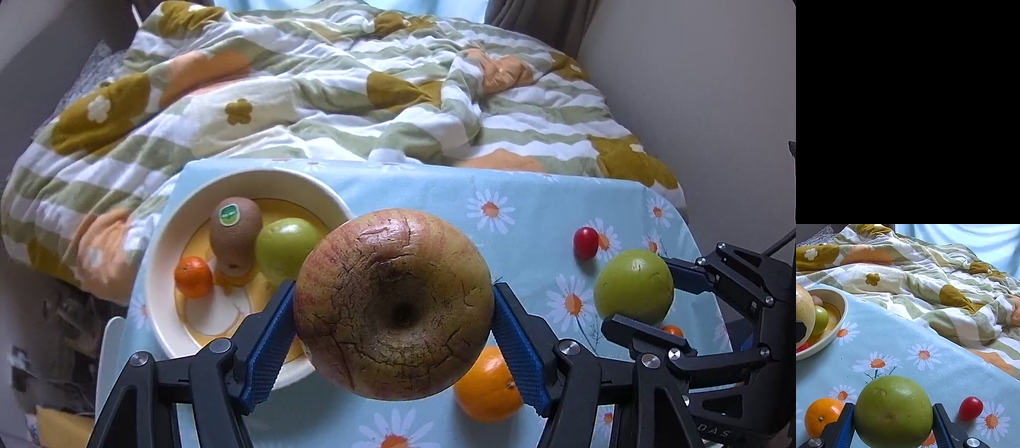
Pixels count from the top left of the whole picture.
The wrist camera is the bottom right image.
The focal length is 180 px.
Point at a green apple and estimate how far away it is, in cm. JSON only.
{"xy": [893, 414], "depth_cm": 9.2}
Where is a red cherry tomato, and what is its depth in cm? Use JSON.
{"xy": [970, 408], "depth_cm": 20.9}
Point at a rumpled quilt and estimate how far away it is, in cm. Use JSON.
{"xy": [950, 286], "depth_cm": 63.9}
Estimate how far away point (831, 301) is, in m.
0.354
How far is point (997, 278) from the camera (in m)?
0.773
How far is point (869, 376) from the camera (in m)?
0.265
